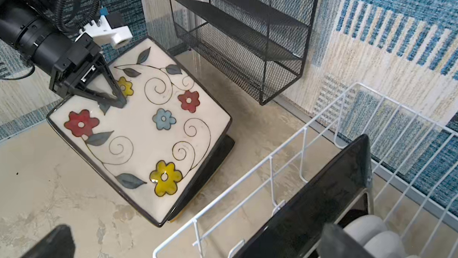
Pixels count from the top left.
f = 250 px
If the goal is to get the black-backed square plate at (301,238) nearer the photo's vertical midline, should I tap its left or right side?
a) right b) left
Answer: a) right
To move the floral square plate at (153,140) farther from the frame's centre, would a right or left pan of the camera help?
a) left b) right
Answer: b) right
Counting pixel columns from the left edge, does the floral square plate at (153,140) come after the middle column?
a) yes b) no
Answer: b) no
